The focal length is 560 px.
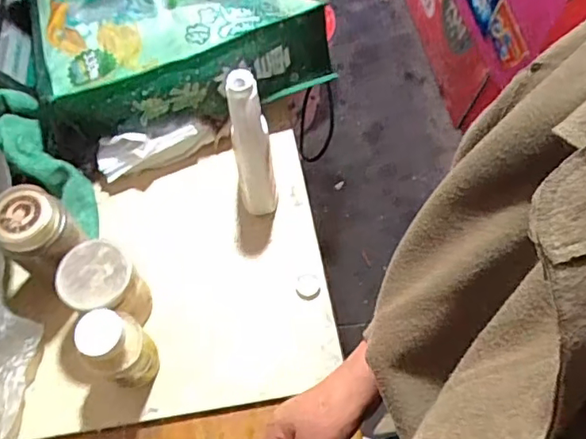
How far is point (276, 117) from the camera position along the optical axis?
5.161ft

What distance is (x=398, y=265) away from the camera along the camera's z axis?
0.345 m

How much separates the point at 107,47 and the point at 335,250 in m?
0.996

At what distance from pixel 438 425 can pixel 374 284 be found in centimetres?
137.6

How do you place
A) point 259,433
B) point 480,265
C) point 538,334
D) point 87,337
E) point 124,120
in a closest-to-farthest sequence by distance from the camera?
1. point 538,334
2. point 480,265
3. point 87,337
4. point 259,433
5. point 124,120

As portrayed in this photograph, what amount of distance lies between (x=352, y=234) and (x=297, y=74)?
889 millimetres

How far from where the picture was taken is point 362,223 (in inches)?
62.59

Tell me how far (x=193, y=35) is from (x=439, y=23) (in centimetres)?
113.6

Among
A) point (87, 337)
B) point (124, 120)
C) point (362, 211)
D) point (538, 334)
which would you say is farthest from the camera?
point (362, 211)

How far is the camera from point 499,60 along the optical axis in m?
1.326

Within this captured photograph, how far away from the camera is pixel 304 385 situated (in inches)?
24.90

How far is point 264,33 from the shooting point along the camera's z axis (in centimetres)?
67.4

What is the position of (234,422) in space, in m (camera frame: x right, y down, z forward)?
(-0.065, 0.226, 0.619)

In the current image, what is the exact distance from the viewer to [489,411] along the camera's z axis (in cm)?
24.6

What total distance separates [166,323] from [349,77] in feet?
4.032

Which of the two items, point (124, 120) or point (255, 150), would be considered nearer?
point (255, 150)

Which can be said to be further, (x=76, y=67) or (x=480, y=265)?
(x=76, y=67)

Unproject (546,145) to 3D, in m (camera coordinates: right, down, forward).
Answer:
(0.124, -0.036, 0.280)

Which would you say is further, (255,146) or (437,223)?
(255,146)

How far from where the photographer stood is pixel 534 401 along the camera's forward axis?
0.233m

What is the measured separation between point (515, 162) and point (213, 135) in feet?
1.753

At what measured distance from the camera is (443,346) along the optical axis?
0.317 meters

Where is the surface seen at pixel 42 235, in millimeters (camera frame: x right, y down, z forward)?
(-276, 18, 603)
